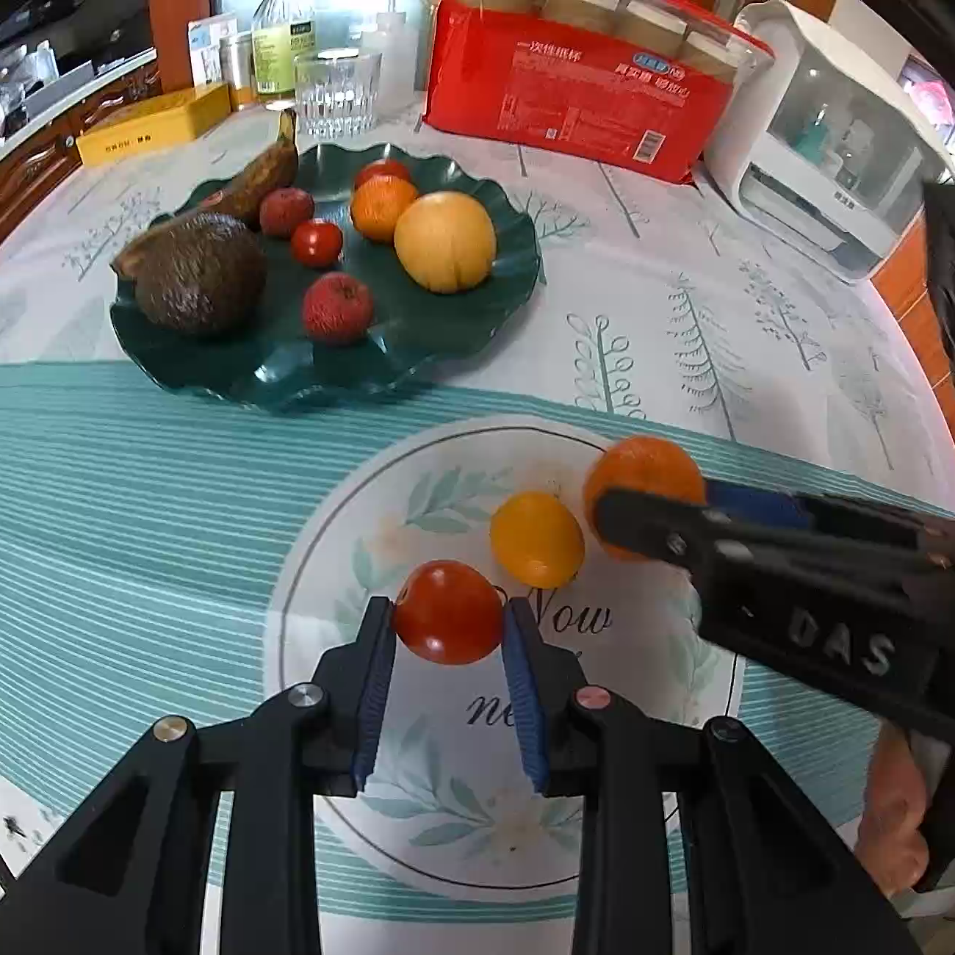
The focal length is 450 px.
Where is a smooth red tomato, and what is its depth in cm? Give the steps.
Pixel: (449, 611)
Endpoints: (448, 560), (448, 664)
Apparent size = 664 - 560 = 104 px
Physical size ≈ 2.8 cm
Depth = focal length × physical size / apparent size = 450 × 2.8 / 104 = 12.1 cm
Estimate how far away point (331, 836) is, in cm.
12.5
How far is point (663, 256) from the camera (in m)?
0.275
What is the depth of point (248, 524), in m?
0.168
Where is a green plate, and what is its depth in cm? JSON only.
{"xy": [266, 366], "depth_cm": 18.9}
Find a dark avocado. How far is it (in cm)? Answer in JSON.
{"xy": [200, 273], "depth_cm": 15.3}
